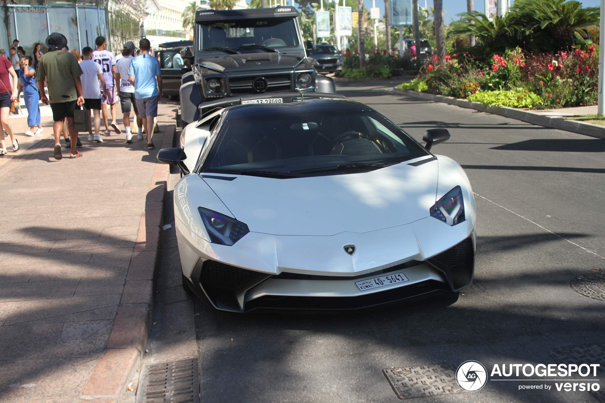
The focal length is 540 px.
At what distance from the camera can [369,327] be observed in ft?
10.8

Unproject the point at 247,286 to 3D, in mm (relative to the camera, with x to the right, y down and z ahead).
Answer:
(-327, 506, 3182)

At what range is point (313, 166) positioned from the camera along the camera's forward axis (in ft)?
13.1

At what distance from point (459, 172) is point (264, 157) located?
148 cm

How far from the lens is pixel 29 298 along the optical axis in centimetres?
387

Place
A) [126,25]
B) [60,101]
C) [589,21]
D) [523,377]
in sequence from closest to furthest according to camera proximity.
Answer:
1. [523,377]
2. [60,101]
3. [589,21]
4. [126,25]

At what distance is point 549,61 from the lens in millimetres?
14336

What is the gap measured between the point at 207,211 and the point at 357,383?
1.44m

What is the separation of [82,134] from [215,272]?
1021 centimetres

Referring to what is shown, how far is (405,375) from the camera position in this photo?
279cm

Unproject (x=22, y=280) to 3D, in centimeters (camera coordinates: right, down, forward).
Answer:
(-219, 62, 421)

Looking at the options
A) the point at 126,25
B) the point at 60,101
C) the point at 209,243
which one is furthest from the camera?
the point at 126,25

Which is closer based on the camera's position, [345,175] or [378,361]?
[378,361]

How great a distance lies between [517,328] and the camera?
10.4ft

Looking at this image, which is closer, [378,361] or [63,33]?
[378,361]

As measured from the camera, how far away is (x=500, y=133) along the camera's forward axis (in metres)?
10.6

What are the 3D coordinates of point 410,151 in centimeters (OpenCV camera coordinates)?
(86, -39, 427)

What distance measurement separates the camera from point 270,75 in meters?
8.70

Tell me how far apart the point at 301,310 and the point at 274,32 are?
7.94 meters

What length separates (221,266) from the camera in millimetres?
3250

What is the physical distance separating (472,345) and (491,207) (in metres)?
2.98

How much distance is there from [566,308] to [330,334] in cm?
150

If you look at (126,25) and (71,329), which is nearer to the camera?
(71,329)
